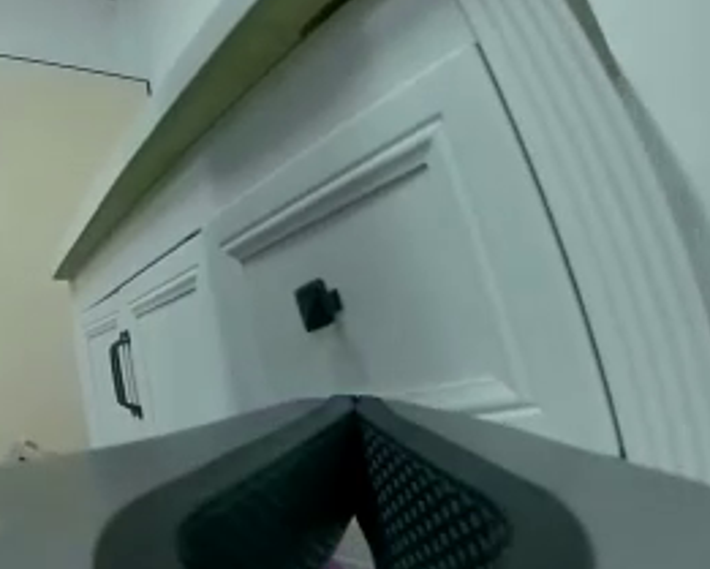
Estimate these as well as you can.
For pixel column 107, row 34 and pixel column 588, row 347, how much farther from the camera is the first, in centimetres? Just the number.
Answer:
155.1
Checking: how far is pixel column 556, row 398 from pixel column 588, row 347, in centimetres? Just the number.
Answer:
3.0
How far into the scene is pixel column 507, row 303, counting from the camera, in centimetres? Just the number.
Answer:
19.4
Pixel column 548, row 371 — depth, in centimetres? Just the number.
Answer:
18.4
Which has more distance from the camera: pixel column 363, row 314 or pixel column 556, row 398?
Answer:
pixel column 363, row 314
